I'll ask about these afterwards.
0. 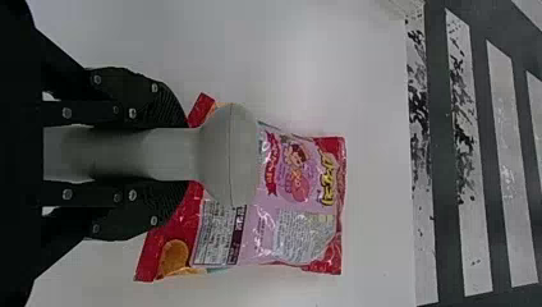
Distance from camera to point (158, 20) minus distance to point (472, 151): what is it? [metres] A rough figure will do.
-1.92 meters

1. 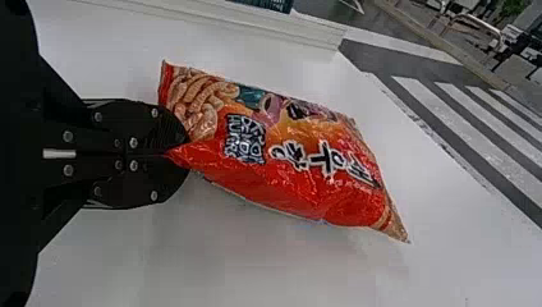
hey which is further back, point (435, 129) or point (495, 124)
point (495, 124)

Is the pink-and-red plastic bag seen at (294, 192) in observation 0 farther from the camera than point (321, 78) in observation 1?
no

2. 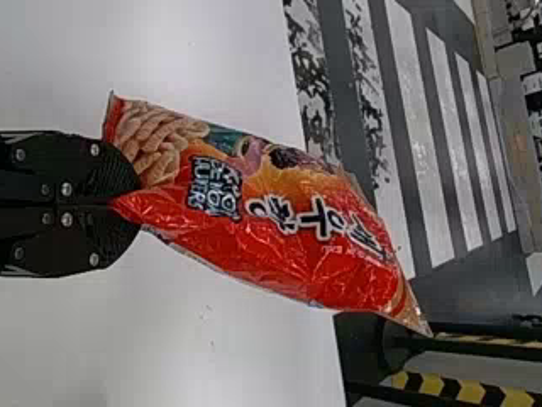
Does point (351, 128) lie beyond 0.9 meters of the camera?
yes

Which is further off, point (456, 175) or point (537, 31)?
point (537, 31)

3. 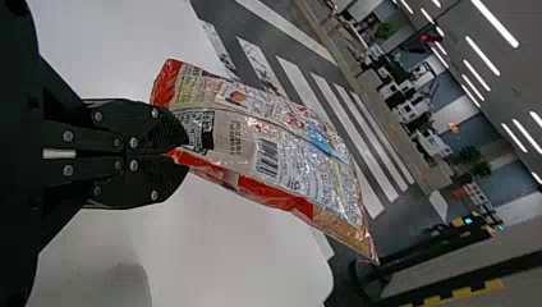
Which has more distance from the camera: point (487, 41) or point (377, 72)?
point (377, 72)

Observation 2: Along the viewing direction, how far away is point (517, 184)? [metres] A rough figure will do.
5.61 meters

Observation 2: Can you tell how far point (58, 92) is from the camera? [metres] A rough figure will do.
0.30 meters

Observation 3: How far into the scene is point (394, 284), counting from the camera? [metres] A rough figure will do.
2.14 meters

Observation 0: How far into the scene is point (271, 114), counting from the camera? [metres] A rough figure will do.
0.36 meters

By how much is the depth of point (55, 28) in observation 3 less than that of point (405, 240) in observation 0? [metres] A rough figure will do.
0.10 meters

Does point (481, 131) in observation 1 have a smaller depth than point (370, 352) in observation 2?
no

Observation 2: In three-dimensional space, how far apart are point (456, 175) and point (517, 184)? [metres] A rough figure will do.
2.75 meters

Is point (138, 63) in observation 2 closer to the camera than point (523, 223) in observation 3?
yes

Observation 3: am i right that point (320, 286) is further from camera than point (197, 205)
yes

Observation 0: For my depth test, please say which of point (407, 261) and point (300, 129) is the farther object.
point (407, 261)

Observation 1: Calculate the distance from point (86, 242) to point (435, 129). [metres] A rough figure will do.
2.83 meters

